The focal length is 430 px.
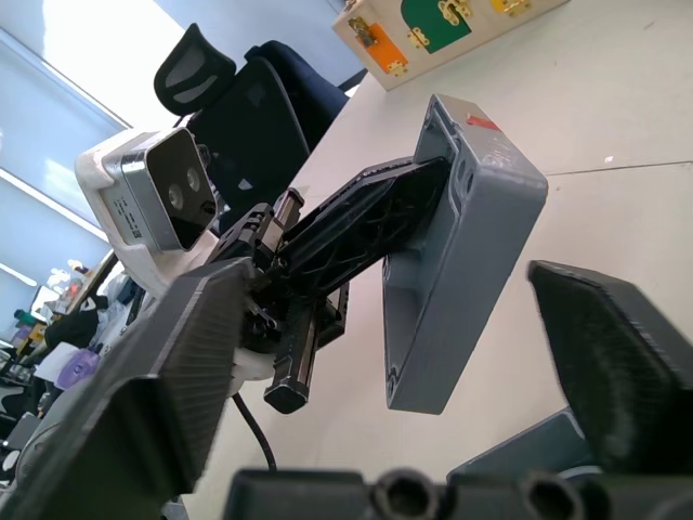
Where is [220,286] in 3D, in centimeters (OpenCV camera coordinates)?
(-2.6, 0.7, 8.7)

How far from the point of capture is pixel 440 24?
0.558 meters

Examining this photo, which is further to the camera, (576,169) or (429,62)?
(429,62)

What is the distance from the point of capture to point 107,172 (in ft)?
0.486

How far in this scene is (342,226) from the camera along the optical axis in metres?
0.144

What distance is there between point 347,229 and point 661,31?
1.074ft

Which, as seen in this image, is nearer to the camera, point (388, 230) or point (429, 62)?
point (388, 230)

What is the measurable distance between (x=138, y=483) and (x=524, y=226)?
93mm

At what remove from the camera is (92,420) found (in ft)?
0.190

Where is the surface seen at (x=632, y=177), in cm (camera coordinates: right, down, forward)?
(17.4, -4.7, 25.5)

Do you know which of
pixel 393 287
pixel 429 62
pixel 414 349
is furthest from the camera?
pixel 429 62

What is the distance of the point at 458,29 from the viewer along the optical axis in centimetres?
55.4

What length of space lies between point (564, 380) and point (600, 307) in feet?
0.063

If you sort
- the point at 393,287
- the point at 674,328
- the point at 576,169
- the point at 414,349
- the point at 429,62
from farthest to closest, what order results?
the point at 429,62
the point at 576,169
the point at 393,287
the point at 414,349
the point at 674,328

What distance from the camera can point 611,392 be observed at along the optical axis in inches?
2.76

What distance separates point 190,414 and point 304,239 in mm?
92

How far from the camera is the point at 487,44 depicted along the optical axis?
20.84 inches

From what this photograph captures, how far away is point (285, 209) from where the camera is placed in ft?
0.643

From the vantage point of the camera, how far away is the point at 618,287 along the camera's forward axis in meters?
0.077

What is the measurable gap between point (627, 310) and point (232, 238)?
0.447ft

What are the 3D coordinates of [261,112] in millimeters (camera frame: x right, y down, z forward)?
(-241, -405, 1209)

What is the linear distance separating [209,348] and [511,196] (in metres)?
0.073
